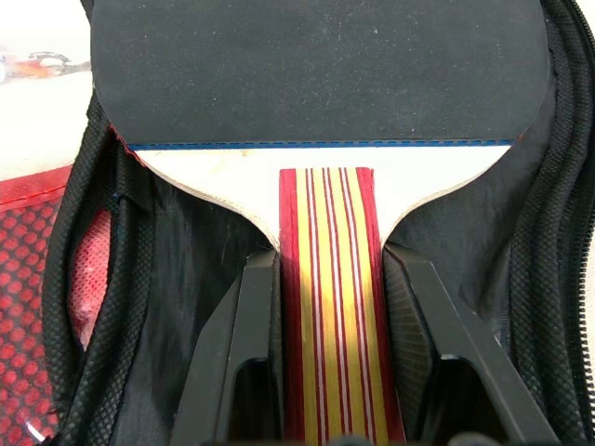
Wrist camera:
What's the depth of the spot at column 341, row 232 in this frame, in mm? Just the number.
88

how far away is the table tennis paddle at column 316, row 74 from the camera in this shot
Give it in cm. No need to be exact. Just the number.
11

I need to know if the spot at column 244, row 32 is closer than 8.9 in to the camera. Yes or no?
yes

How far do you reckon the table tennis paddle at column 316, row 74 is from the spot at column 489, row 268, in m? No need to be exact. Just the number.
0.08

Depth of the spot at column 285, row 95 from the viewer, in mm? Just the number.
107

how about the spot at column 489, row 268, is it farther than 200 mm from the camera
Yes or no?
no

